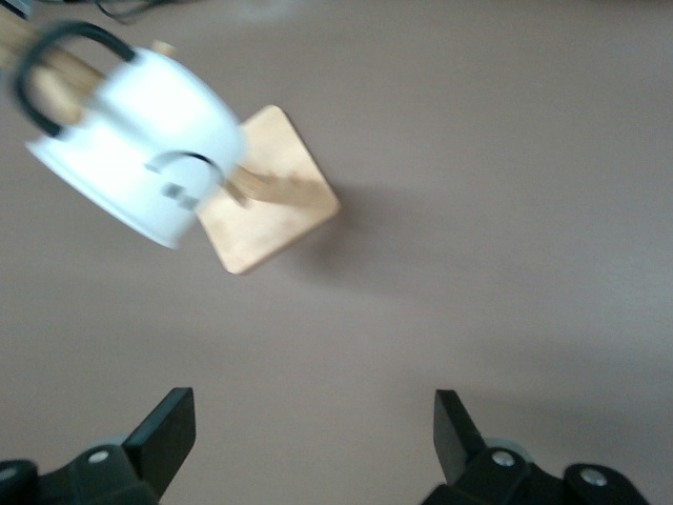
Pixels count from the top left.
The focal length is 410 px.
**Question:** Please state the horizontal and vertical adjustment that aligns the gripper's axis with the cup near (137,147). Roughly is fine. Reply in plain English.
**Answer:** The sideways and vertical offset from the gripper's axis to the cup near (137,147) is 4 inches to the left and 5 inches up.

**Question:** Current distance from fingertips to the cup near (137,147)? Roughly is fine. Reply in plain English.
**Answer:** The distance from the fingertips to the cup near (137,147) is 7 inches.

